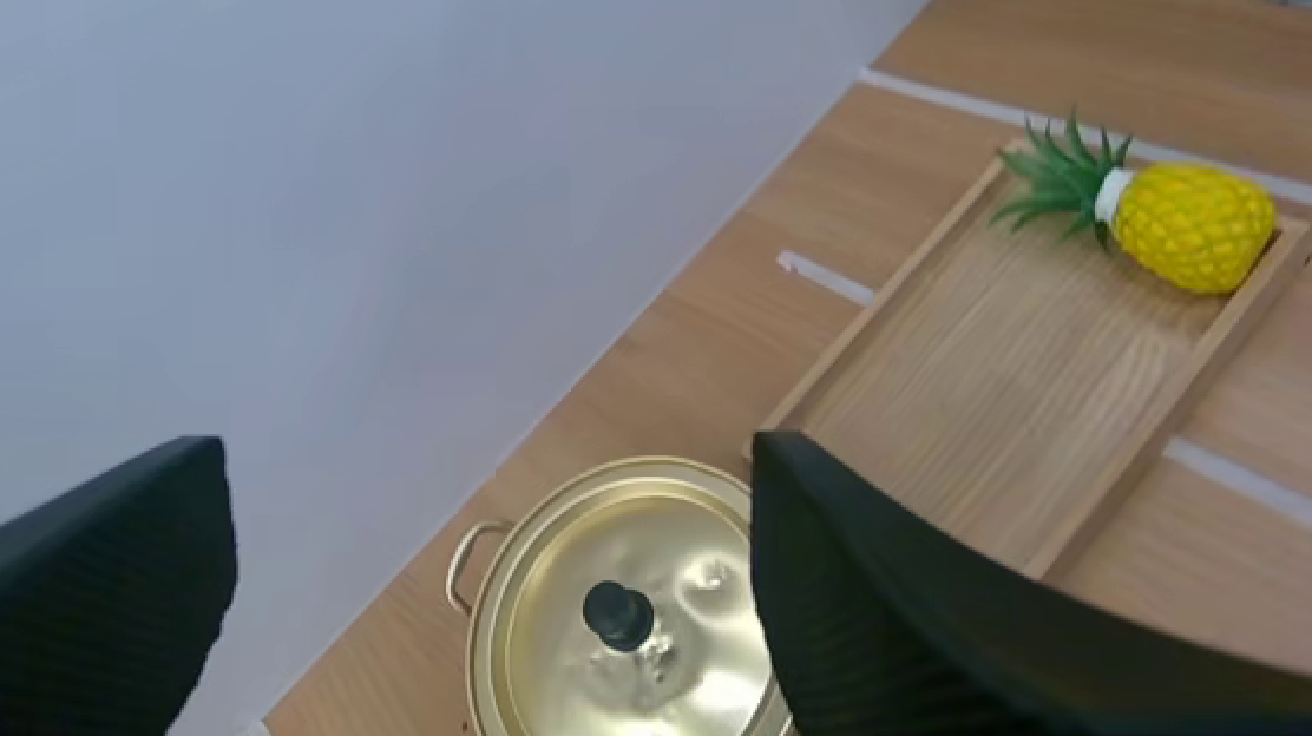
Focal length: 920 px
How much is the width of the black lid knob, in cm? Roughly is fine. 3 centimeters
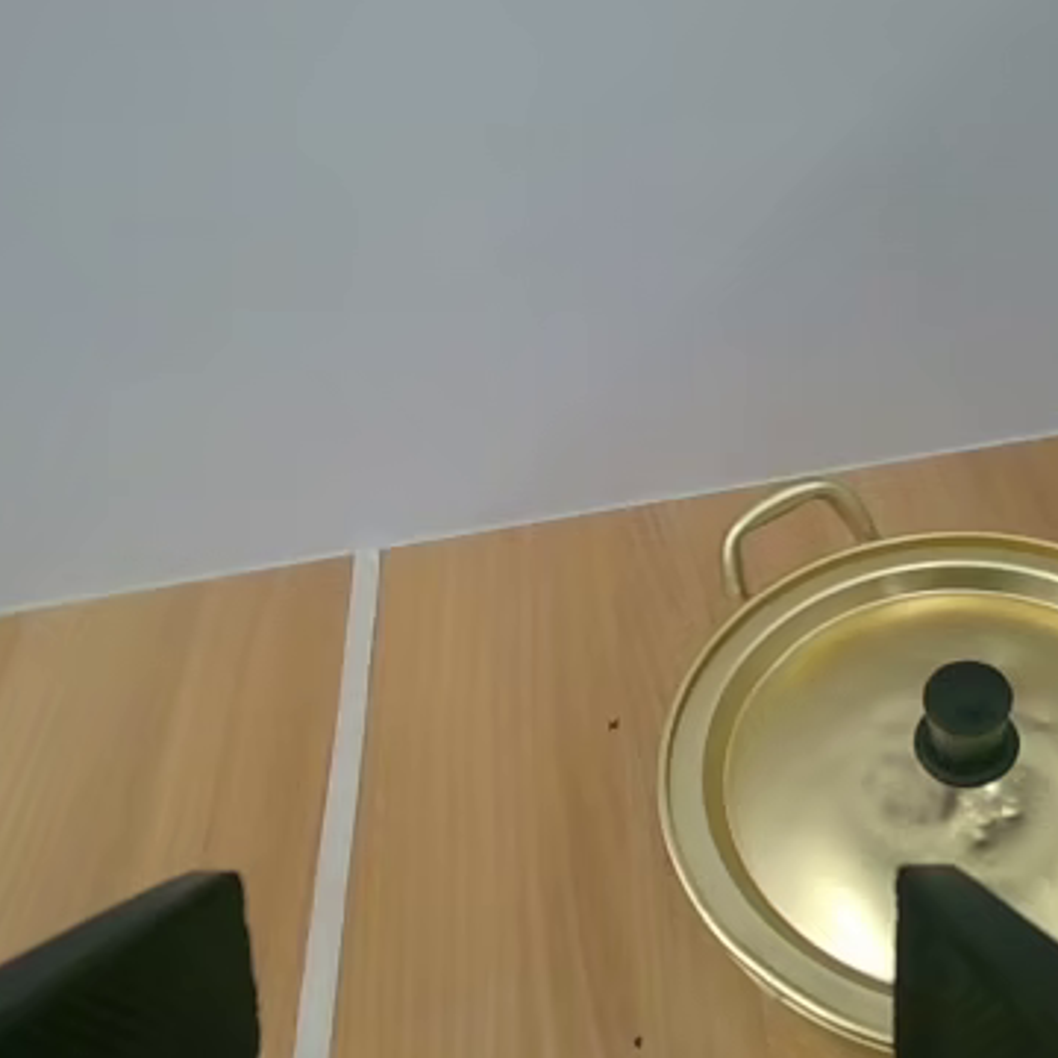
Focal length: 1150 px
How much is the width of the black knob at [962, 736], in cm? Roughly is fine. 2 centimeters
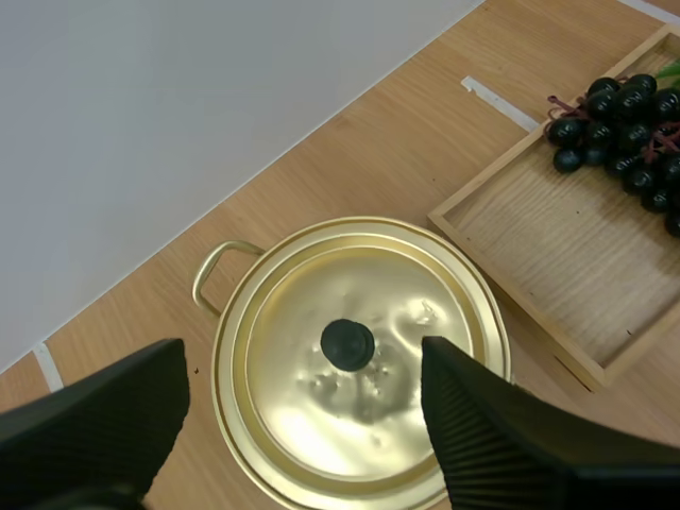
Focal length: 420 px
How much is the width of the small black knob, in cm? Roughly is fine. 3 centimeters
